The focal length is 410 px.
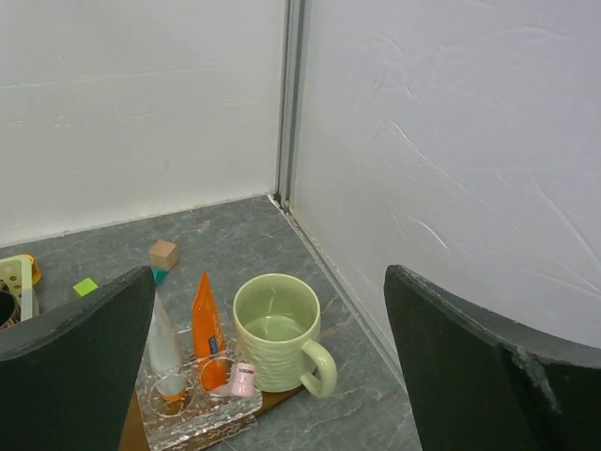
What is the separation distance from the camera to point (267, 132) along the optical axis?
725mm

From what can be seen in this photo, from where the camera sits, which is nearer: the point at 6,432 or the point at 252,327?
the point at 6,432

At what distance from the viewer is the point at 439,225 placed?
44.5cm

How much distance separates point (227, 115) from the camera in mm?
674

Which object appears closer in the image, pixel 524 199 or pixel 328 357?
pixel 524 199

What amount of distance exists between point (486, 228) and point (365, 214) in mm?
205

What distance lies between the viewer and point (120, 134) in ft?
2.017

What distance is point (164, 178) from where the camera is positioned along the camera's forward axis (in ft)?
2.262

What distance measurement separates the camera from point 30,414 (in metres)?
0.070

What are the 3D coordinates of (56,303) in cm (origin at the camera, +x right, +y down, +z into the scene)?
(-33.2, 10.6, 52.8)

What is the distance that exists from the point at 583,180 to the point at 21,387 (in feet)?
1.133

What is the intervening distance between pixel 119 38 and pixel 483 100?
18.48 inches

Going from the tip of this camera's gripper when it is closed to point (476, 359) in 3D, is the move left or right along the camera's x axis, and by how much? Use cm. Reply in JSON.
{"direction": "right", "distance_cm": 4.8}

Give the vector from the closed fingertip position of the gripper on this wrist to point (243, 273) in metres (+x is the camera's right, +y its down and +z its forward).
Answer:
(-0.074, 0.055, 0.455)

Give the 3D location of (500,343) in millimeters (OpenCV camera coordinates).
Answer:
(38, 22, 79)

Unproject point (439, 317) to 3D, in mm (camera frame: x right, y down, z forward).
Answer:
(34, 23, 103)

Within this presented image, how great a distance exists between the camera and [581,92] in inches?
11.37

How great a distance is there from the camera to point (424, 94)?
42.1cm

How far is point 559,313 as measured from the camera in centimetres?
33.8

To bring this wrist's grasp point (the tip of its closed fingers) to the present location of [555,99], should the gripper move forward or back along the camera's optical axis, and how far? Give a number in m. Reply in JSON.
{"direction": "forward", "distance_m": 0.156}

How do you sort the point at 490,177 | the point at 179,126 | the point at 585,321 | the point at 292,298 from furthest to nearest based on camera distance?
the point at 179,126 > the point at 292,298 > the point at 490,177 > the point at 585,321

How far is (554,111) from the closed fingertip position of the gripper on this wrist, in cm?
27.2

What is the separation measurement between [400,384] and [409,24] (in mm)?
398

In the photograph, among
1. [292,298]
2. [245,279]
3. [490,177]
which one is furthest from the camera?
[245,279]

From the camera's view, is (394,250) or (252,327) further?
(394,250)

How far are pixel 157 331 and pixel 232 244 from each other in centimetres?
34.6

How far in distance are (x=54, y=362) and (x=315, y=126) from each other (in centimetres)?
60.8
